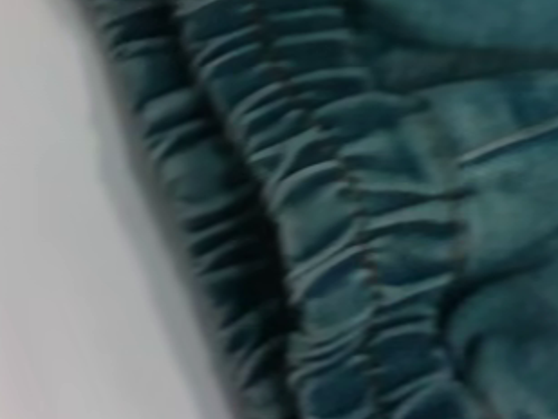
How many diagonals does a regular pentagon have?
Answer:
A regular pentagon has five diagonals.
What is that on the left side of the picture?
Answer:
It's a plain, pale grey-white surface.
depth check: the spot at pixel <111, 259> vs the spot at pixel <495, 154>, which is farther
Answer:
The spot at pixel <495, 154>.
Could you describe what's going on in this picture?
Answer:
This is a blurry close-up of a blue-green, denim-like garment with a gathered, elastic-looking band and lines of stitching. It lies against a plain, pale surface, with a soft shadow along its edge.
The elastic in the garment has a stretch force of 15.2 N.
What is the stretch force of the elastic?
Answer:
15.2 N
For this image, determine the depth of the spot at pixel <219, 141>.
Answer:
0.229 meters.
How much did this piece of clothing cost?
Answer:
The photo doesn't show a price, so I can't tell what it cost.
